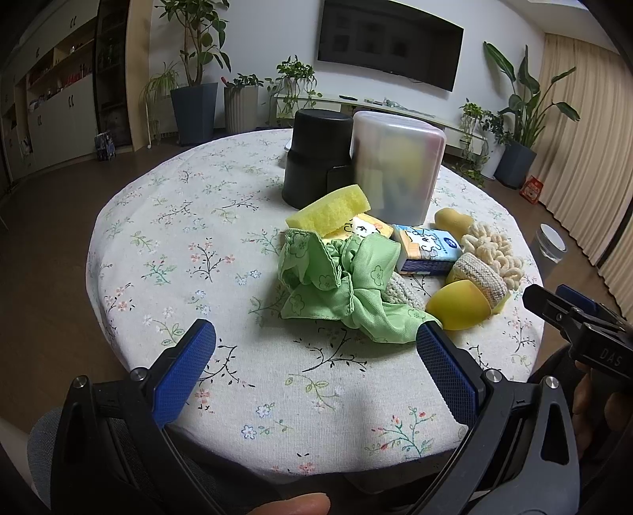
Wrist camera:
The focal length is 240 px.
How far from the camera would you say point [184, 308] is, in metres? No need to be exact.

It's 0.17 m away.

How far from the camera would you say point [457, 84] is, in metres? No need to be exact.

It's 1.69 m away.

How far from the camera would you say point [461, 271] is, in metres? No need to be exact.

It's 0.18 m away.

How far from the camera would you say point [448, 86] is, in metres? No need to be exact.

It's 1.70 m away.

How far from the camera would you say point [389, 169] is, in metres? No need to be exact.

It's 0.25 m away.

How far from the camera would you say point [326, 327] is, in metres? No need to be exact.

It's 0.18 m away.

